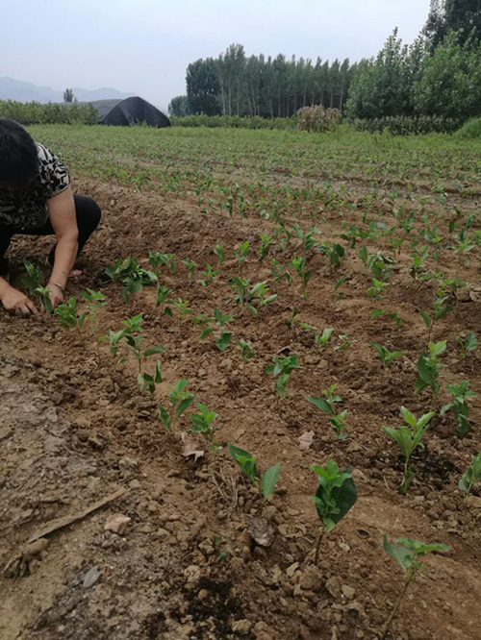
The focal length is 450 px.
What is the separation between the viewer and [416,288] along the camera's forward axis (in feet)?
10.1

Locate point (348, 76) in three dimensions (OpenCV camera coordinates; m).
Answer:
(11.11, -25.04, 46.53)

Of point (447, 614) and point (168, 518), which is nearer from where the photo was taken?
point (447, 614)

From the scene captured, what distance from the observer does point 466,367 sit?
2.32 m

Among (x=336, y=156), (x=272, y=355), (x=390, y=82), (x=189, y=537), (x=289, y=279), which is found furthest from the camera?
(x=390, y=82)

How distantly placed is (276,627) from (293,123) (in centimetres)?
2998

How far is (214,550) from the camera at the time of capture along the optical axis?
1354mm

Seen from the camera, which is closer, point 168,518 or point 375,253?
point 168,518

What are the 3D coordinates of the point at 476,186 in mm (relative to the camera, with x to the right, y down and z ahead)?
(3418, -1928, 6559)

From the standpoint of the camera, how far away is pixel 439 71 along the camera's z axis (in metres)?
20.4

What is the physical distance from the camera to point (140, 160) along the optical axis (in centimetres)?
984

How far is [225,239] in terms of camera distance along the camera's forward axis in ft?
13.2

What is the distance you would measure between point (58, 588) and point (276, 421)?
105 cm

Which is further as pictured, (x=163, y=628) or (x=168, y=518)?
(x=168, y=518)

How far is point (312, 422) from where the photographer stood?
1990mm

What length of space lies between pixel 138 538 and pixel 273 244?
9.33 ft

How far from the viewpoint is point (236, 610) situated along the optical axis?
1.21 m

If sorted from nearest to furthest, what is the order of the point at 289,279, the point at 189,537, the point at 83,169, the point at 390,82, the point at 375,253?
the point at 189,537, the point at 289,279, the point at 375,253, the point at 83,169, the point at 390,82

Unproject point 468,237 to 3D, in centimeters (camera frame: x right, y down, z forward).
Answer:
(187, -68, 372)

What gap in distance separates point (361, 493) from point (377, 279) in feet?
5.93

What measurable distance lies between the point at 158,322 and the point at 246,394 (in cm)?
98

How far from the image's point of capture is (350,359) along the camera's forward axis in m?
2.41

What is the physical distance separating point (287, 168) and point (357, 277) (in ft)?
18.1
